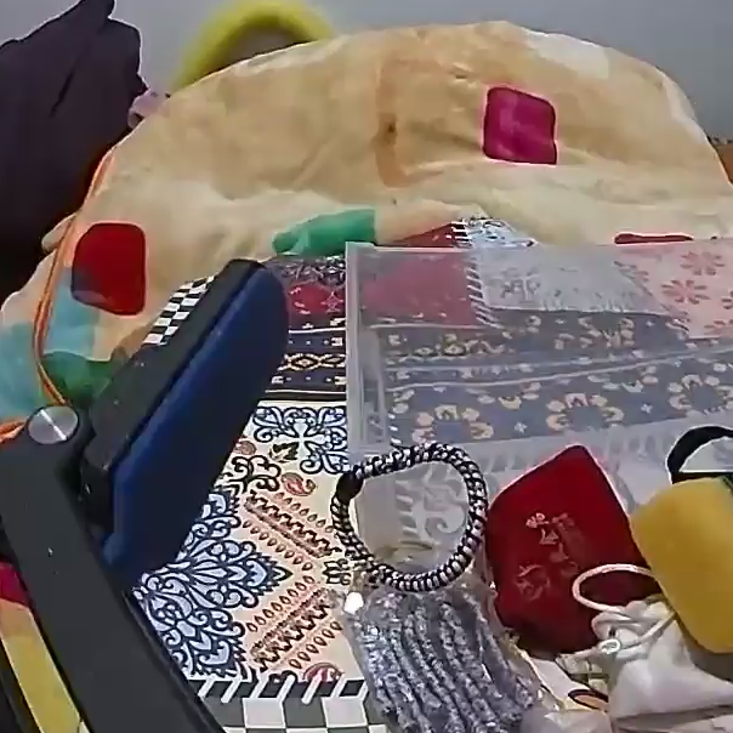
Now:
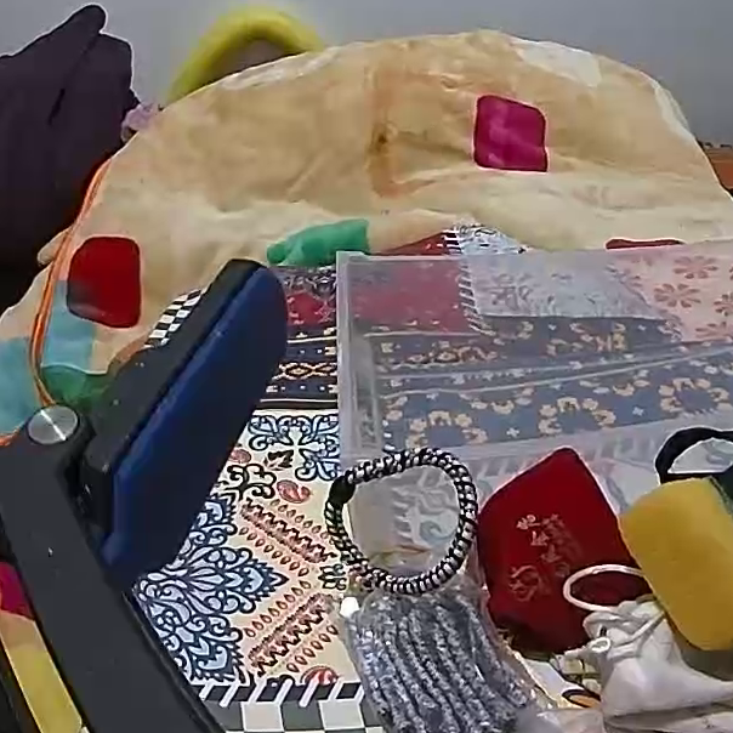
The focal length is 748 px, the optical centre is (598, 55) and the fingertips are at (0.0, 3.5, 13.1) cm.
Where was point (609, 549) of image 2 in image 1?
[619, 548]
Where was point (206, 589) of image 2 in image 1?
[209, 582]
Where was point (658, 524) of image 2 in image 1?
[668, 524]
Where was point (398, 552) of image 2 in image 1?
[404, 548]
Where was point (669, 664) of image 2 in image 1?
[677, 665]
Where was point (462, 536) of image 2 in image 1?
[472, 534]
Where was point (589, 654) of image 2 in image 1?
[597, 655]
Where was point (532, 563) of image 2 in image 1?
[540, 562]
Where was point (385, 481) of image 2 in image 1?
[393, 476]
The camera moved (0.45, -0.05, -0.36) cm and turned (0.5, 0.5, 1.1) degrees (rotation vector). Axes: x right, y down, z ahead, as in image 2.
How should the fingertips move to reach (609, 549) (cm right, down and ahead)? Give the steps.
In image 1: (619, 548)
Lens distortion: too large to triangulate
Depth by eye ~ 23.0 cm
Right of the camera ~ 0.4 cm
Down from the camera ~ 18.1 cm
From the fingertips = (right, down, depth) - fingertips = (0.4, 18.1, 23.0) - (0.0, 3.5, 13.1) = (0.4, 14.6, 9.9) cm
Between the fingers? no
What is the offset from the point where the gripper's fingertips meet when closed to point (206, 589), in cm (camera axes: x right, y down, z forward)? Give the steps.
In image 1: (209, 582)
Lens distortion: too large to triangulate
Depth by eye ~ 21.6 cm
Right of the camera ~ -16.1 cm
Down from the camera ~ 22.0 cm
From the fingertips = (right, down, depth) - fingertips = (-16.1, 22.0, 21.6) - (0.0, 3.5, 13.1) = (-16.1, 18.5, 8.5) cm
Between the fingers? no
